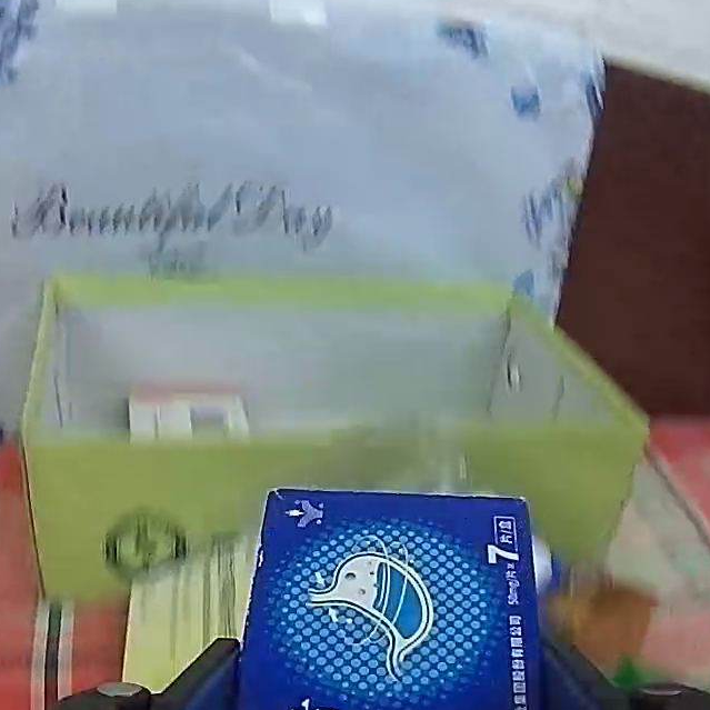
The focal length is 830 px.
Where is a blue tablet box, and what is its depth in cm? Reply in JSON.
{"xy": [391, 679], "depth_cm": 12.8}
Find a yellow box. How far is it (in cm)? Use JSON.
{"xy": [175, 623], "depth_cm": 31.1}
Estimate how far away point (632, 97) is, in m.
0.456
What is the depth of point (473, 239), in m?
0.474
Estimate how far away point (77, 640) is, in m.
0.324
